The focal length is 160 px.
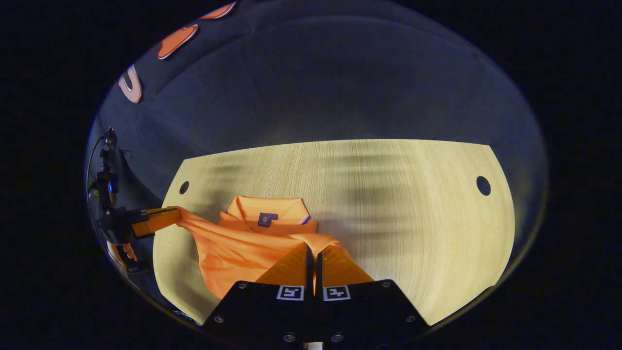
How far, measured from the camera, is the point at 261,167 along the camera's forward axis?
0.365 m

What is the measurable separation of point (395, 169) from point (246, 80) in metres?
0.332

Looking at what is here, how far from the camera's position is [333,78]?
0.616ft

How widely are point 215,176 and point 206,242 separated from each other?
9.32 inches

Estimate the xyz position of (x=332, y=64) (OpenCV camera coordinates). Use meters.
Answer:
(0.030, -0.184, 0.163)

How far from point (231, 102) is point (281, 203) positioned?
9.93 inches

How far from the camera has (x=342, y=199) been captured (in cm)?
26.9

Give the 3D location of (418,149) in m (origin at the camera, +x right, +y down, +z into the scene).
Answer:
(0.241, -0.076, 0.286)

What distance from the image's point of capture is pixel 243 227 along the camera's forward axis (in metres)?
0.274

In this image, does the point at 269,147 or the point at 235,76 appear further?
the point at 269,147

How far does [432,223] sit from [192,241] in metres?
0.515

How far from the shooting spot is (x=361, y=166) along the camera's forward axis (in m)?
0.300

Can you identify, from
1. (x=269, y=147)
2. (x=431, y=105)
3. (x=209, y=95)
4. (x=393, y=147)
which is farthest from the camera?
(x=269, y=147)

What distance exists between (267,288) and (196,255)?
34.3cm

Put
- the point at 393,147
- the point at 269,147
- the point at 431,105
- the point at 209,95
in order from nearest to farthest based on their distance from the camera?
the point at 431,105
the point at 209,95
the point at 393,147
the point at 269,147

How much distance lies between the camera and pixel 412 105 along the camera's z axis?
0.666 ft

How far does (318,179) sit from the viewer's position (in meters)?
0.307

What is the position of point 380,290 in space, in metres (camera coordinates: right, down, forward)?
(0.036, 0.067, 0.056)

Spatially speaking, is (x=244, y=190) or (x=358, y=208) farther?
(x=244, y=190)

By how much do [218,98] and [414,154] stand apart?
1.411 feet

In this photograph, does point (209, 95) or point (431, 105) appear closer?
point (431, 105)

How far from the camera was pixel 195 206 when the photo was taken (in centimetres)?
34.5

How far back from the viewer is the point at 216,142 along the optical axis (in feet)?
1.295
